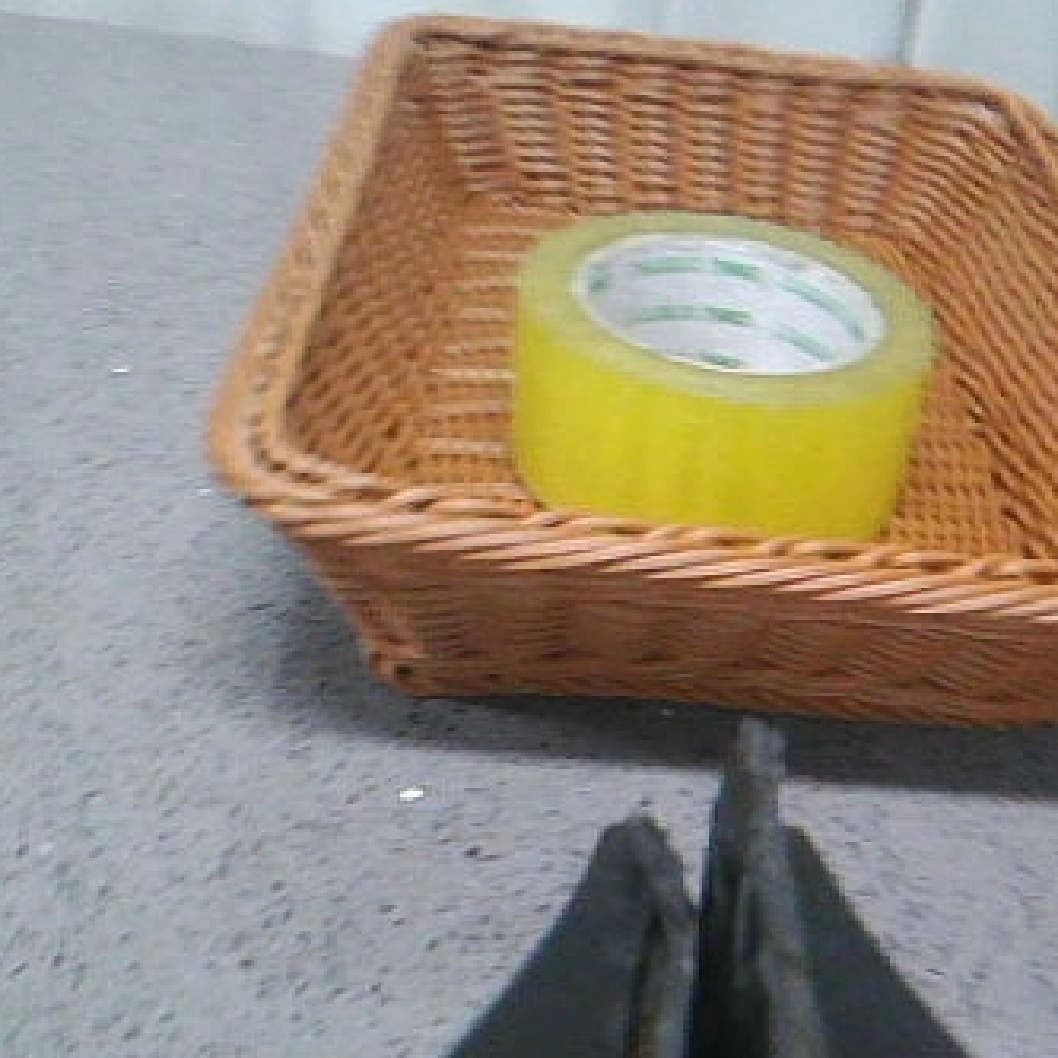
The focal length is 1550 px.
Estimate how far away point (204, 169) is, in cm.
59.7
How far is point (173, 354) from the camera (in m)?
0.48
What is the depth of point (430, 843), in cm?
32.4
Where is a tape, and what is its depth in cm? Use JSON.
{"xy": [659, 398], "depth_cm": 36.9}
